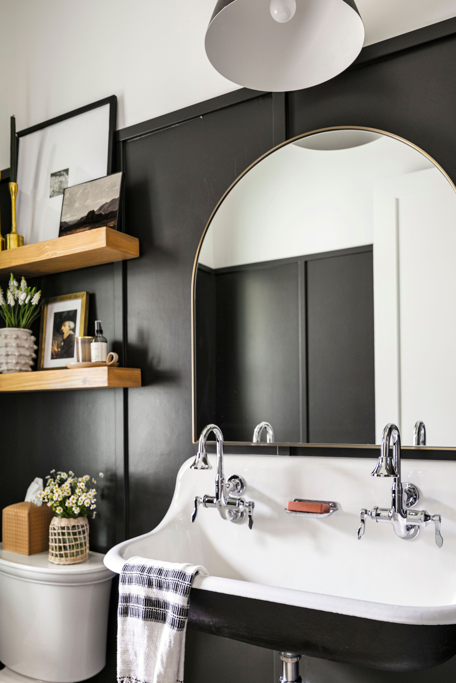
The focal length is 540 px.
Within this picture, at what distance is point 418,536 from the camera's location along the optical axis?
46.4 inches

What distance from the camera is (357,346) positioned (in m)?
1.36

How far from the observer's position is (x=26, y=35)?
215 cm

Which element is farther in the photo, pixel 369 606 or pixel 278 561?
pixel 278 561

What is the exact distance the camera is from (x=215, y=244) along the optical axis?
1.60 meters

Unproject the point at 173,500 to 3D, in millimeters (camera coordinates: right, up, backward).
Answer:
(-153, -447, -1513)

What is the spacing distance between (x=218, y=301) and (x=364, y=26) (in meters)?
0.81

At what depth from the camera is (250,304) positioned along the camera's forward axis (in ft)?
5.00

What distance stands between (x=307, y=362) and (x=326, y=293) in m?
0.19

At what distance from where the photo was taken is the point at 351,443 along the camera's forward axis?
4.40ft

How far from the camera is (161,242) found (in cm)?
172

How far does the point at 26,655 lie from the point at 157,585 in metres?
0.86

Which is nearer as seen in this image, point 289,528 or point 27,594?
point 289,528

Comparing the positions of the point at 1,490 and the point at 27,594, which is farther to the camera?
the point at 1,490

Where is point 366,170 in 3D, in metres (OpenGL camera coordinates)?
(0.35, 0.44, -1.37)

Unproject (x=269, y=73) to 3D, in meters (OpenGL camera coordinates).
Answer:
(0.10, 0.67, -1.34)

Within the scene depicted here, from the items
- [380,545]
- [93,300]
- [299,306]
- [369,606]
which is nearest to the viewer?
[369,606]

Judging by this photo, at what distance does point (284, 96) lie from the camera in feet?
4.92

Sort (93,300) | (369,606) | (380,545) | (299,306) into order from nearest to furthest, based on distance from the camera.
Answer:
(369,606), (380,545), (299,306), (93,300)

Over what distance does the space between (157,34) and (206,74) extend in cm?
27

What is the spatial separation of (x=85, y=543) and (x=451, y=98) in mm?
1594

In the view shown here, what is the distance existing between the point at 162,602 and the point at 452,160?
3.85ft

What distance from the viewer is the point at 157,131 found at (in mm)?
1753
